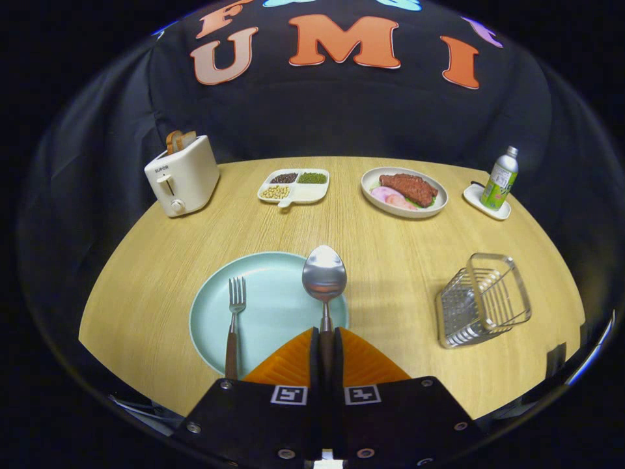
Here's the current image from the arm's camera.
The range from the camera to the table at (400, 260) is twelve inches.
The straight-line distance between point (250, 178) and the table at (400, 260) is nineteen inches.
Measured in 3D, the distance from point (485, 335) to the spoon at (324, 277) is seven inches.
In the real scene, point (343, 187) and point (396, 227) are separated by eight inches, point to point.
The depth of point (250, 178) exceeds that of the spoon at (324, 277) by sixteen inches.
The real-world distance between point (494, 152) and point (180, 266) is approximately forty-two inches.
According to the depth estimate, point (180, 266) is thirteen inches from the camera.
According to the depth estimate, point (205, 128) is twenty-seven inches from the camera.
